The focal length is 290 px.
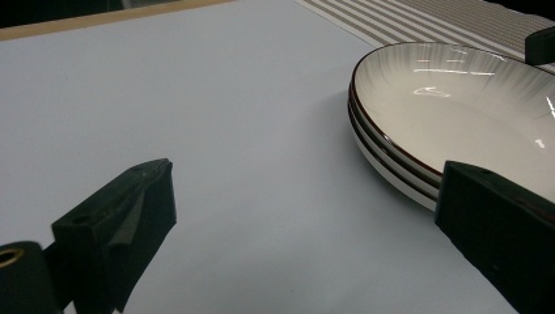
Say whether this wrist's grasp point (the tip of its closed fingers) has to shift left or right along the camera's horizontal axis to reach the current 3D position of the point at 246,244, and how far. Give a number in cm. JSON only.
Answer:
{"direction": "left", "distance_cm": 2.8}

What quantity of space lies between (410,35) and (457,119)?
182 mm

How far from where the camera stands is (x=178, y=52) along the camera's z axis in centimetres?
31.6

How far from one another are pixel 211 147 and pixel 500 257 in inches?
7.38

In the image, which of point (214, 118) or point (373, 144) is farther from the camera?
point (214, 118)

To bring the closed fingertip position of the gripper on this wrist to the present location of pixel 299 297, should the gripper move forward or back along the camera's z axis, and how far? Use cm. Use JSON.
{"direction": "forward", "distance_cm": 3.6}

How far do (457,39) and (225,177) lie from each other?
0.366m

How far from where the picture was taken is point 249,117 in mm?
248

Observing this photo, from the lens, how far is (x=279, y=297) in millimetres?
149

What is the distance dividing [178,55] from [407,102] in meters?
0.241

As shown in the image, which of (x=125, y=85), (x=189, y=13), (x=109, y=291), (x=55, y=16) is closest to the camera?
(x=109, y=291)

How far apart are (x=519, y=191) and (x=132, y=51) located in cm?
35.0

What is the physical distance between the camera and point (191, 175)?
7.86 inches

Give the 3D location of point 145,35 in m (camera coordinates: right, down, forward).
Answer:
(-0.158, -0.146, 0.339)

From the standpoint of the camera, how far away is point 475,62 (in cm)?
25.5

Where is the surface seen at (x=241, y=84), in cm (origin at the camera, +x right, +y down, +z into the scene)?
(-3.6, -7.2, 28.1)

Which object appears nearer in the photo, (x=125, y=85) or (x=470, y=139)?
(x=470, y=139)

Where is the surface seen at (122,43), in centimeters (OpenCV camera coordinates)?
(-17.7, -13.0, 32.2)

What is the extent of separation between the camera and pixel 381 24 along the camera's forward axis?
0.394 meters

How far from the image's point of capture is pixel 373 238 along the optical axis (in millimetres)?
176

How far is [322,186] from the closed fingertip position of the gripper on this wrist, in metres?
0.091

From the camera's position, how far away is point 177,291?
5.78 inches

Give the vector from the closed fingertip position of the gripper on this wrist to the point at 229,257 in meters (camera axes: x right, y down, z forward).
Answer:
(-0.037, 0.049, 0.048)

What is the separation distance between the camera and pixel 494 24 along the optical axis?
416 mm

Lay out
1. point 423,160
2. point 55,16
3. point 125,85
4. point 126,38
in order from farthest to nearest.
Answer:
point 55,16, point 126,38, point 125,85, point 423,160

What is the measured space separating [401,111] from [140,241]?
0.231 meters

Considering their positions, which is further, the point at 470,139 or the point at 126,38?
the point at 126,38
